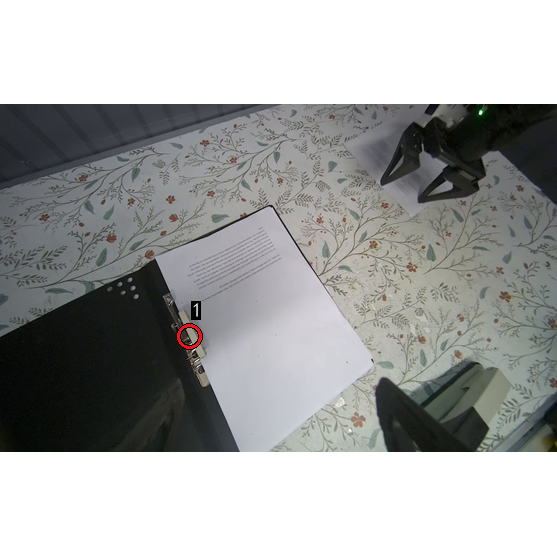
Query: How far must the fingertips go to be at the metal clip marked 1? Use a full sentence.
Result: From the end effector fingertips to the metal clip marked 1 it is 213mm.
